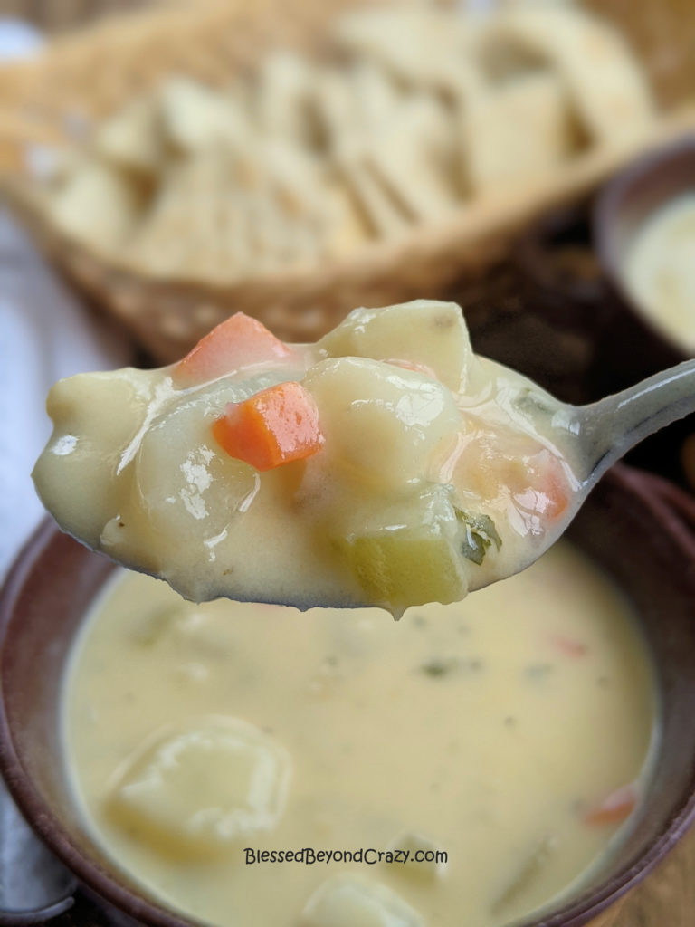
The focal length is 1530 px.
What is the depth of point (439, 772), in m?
0.229
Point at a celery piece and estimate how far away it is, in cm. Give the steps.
Pixel: (407, 568)
Opposite edges: (347, 554), (465, 579)
Span in pixels = sqrt((465 - 347)**2 + (579 - 554)**2) = 121 px
True span ~ 1.5 cm
Depth = focal length * true span / span in pixels = 1530 * 1.5 / 121 = 19.0 cm
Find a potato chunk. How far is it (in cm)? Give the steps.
Pixel: (202, 786)
Opposite edges: (109, 810), (290, 764)
Span in pixels = sqrt((290 - 109)**2 + (810 - 764)**2) = 187 px
True span ~ 2.7 cm
Depth = focal length * true span / span in pixels = 1530 * 2.7 / 187 = 22.1 cm
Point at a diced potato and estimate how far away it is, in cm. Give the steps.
Pixel: (186, 491)
Opposite edges: (176, 585), (195, 397)
Span in pixels = sqrt((195 - 176)**2 + (585 - 397)**2) = 189 px
True span ~ 2.4 cm
Depth = focal length * true span / span in pixels = 1530 * 2.4 / 189 = 19.4 cm
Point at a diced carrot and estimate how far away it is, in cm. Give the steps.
Pixel: (229, 350)
Opposite edges: (171, 373), (272, 334)
Span in pixels = sqrt((272 - 171)**2 + (373 - 334)**2) = 108 px
True span ~ 1.5 cm
Depth = focal length * true span / span in pixels = 1530 * 1.5 / 108 = 21.2 cm
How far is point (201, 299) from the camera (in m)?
0.314
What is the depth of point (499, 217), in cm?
32.9
